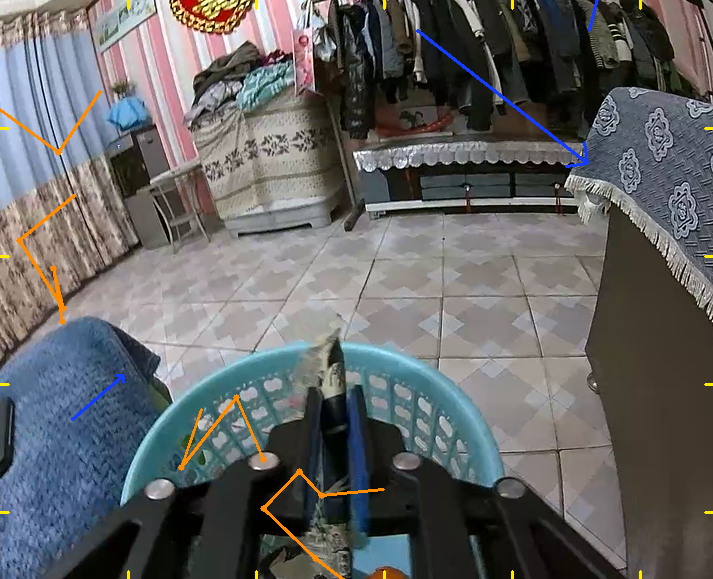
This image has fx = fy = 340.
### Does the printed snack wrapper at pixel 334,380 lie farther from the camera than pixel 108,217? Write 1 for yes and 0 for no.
0

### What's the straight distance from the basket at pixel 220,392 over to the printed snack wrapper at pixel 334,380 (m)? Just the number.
0.18

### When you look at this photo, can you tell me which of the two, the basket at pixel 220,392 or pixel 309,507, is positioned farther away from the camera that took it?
basket at pixel 220,392

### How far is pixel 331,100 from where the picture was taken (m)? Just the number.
1.76

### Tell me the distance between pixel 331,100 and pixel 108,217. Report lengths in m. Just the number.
2.07

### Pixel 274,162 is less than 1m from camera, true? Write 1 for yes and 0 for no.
0

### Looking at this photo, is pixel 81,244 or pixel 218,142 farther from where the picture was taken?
pixel 81,244

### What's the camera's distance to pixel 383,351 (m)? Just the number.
0.25

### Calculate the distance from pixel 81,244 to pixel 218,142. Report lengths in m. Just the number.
1.52

